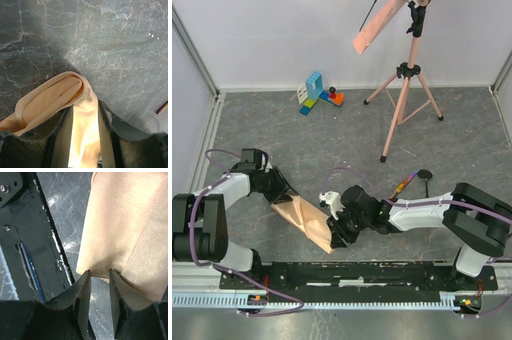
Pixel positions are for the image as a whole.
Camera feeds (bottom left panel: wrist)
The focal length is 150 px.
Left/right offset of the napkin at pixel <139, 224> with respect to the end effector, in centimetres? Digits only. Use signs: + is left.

-3.5

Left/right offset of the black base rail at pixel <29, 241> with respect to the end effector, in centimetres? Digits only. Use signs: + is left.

9.8

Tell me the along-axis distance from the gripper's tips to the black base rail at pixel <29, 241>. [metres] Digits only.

0.067

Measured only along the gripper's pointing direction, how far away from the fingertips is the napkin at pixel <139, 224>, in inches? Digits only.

1.0

